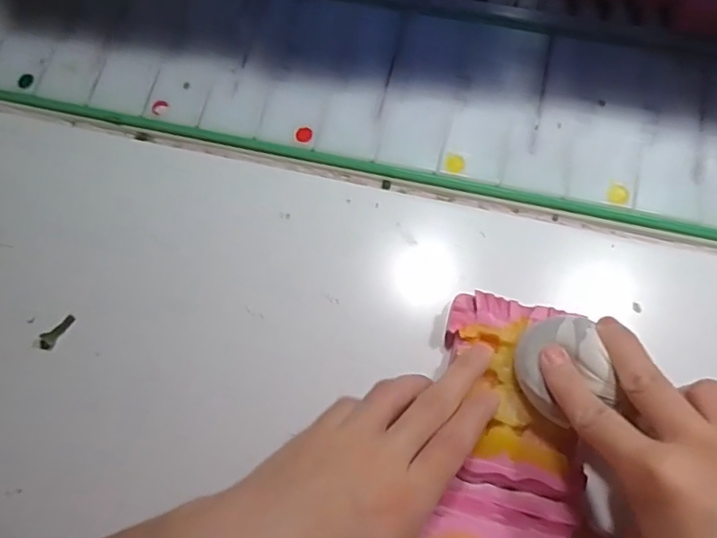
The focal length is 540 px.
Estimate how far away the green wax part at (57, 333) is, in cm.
31.3
